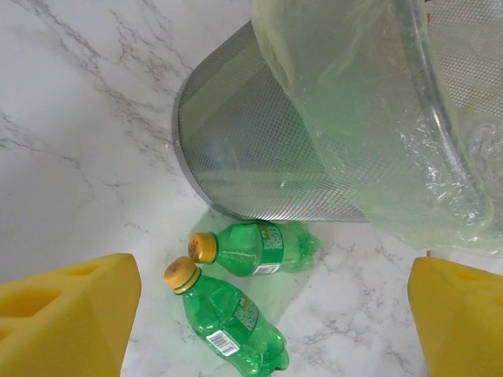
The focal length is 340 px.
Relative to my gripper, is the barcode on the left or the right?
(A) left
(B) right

A

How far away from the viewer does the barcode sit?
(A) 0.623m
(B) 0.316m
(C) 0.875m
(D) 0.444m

B

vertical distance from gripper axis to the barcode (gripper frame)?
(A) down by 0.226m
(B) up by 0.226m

A

